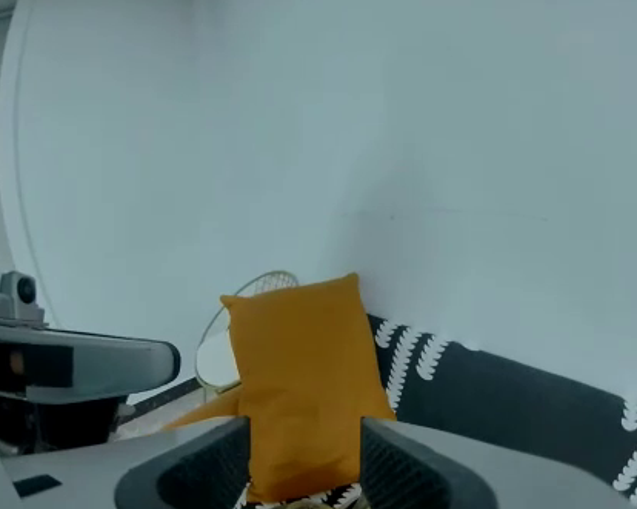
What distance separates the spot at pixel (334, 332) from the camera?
21 inches
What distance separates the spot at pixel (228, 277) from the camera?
51 inches
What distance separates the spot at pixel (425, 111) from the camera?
20 inches
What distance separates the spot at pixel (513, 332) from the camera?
16 inches
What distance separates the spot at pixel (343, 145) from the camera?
26 inches
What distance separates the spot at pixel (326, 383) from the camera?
18 inches
